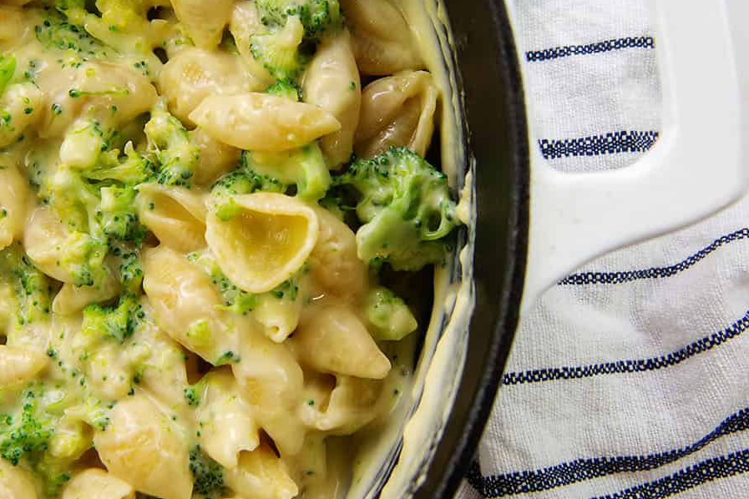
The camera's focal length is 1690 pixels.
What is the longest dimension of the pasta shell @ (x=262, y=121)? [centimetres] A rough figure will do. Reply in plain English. About 3cm, I think.
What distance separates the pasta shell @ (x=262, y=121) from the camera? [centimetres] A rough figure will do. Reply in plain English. Around 34cm.
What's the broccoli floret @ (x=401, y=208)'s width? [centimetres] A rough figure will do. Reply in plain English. Roughly 2cm.
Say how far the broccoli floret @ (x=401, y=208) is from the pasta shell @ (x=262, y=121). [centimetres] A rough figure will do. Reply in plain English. I get 3cm.
